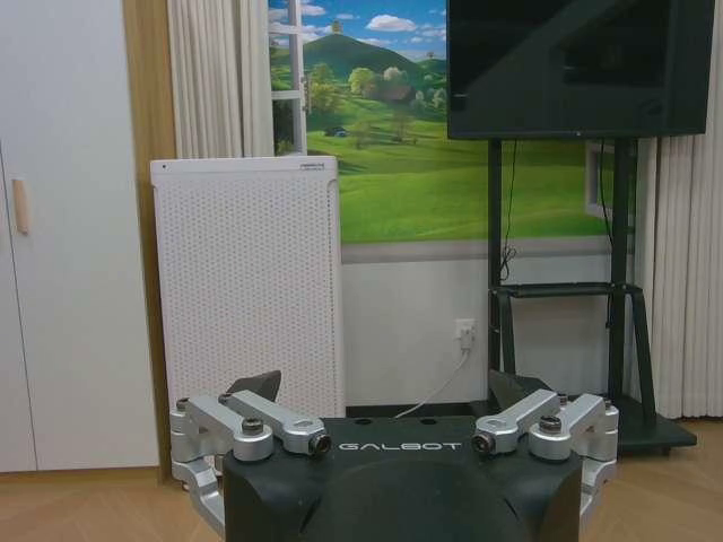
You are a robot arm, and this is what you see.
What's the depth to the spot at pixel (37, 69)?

about 130.1 centimetres

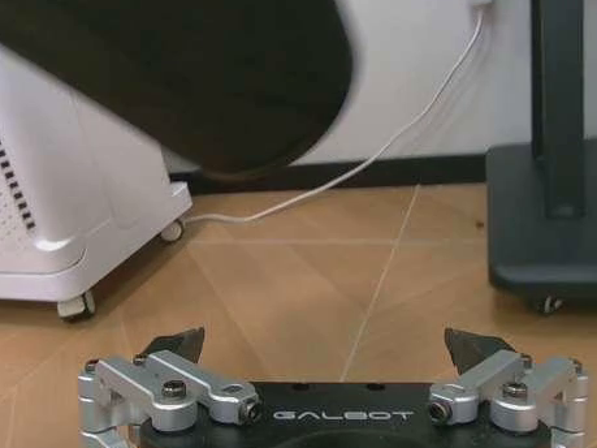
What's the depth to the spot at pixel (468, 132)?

about 92.3 centimetres

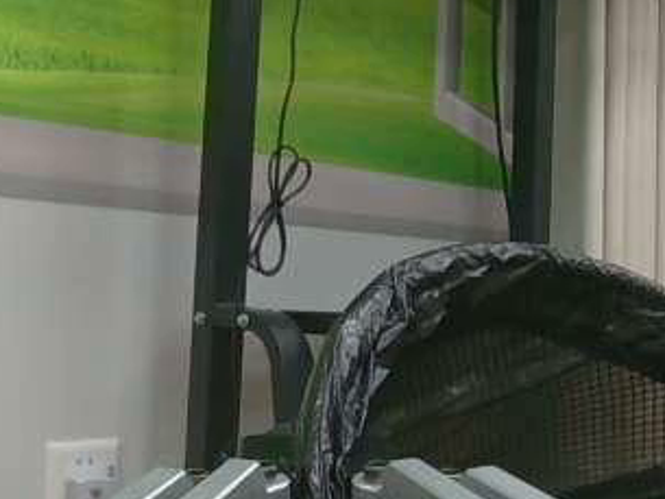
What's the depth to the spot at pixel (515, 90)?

about 123.5 centimetres

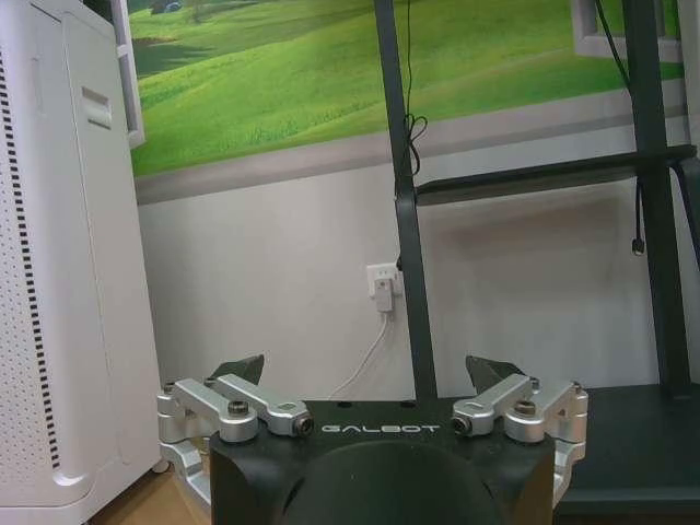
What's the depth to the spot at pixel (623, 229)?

about 99.9 centimetres

